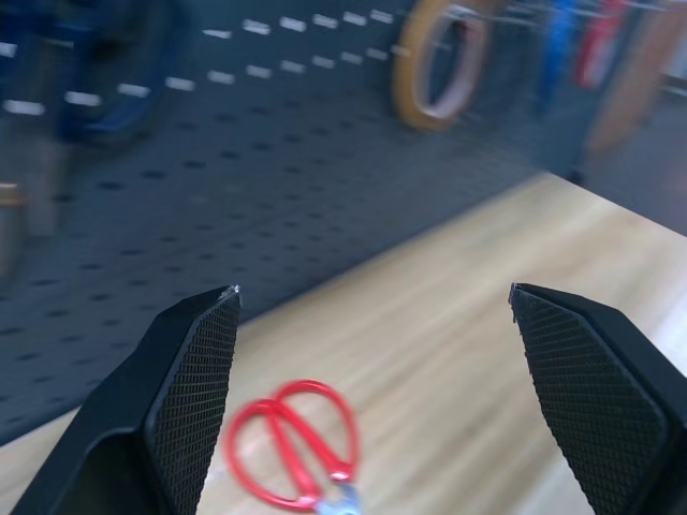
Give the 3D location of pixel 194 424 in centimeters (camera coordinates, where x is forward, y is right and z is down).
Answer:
(7.2, -2.5, 2.8)

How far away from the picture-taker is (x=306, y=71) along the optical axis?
261mm

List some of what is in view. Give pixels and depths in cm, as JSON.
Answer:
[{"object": "scissors", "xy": [295, 440], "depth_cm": 29.2}]

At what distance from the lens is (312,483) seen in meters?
0.268

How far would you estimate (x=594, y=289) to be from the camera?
1.432ft

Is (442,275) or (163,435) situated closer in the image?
(163,435)

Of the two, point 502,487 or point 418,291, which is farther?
point 418,291

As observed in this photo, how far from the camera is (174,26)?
0.198 m

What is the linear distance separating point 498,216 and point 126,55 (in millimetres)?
451

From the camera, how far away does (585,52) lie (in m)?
0.427

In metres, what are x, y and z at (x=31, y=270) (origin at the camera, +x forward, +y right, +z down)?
(0.223, -0.166, 0.006)

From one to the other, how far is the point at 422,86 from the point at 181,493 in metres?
0.317

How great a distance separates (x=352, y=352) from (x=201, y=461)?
283 mm

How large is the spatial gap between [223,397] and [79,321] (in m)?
0.217

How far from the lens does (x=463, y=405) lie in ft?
1.062

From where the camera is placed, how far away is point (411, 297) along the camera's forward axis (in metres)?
0.407

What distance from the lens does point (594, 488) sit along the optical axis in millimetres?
72

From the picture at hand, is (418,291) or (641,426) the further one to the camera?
(418,291)
